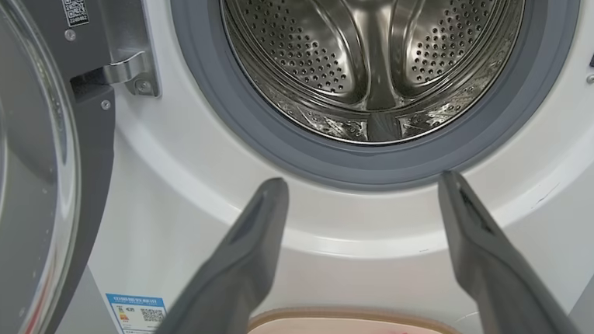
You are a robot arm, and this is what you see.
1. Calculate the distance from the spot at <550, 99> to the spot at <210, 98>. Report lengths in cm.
29.2 centimeters
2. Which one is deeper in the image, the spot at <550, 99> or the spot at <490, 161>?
the spot at <490, 161>
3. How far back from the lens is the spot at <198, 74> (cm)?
31.4 centimeters
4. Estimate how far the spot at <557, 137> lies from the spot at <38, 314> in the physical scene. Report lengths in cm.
38.0 centimeters
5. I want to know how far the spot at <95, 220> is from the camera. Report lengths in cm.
31.3 centimeters
